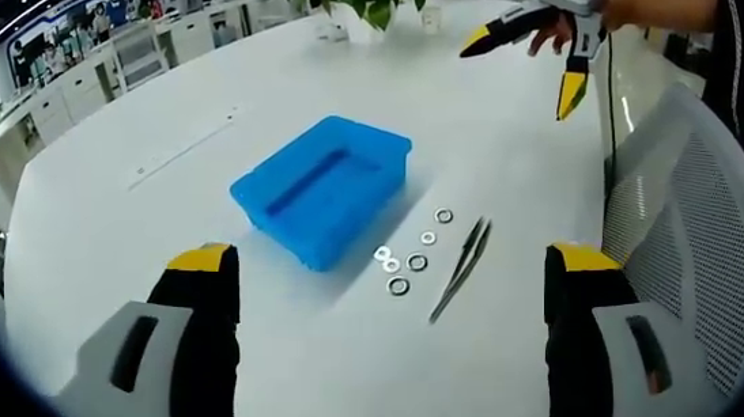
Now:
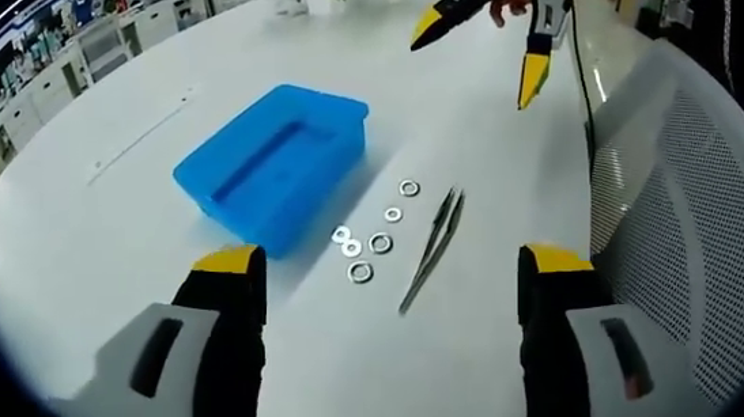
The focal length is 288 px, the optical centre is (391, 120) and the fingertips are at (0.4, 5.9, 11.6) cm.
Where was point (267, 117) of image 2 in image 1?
[316, 144]
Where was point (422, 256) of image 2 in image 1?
[452, 275]
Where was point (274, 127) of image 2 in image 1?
[321, 153]
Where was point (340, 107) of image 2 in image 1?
[385, 141]
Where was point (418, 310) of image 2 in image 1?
[447, 321]
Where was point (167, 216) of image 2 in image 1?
[214, 228]
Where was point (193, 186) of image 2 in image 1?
[248, 202]
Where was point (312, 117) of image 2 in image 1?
[357, 147]
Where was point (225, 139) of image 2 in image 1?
[279, 162]
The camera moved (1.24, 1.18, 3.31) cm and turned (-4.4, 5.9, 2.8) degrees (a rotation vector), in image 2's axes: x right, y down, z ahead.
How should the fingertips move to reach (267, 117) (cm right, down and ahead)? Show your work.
In image 1: (316, 144)
Lens distortion: too large to triangulate
Depth by eye ≈ 29.8 cm
Right of the camera ≈ -13.7 cm
Down from the camera ≈ -0.3 cm
Offset = (right, down, depth) − fingertips = (-13.7, -0.3, 29.8) − (0.4, 5.9, 11.6) = (-14.1, -6.2, 18.2) cm
Would closing now pinch that exact spot? no
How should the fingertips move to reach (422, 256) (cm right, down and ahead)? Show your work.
In image 1: (452, 275)
Lens distortion: too large to triangulate
Depth by eye ≈ 20.1 cm
Right of the camera ≈ 2.4 cm
Down from the camera ≈ 10.3 cm
Offset = (right, down, depth) − fingertips = (2.4, 10.3, 20.1) − (0.4, 5.9, 11.6) = (2.0, 4.4, 8.5) cm
Would closing now pinch that exact spot? no
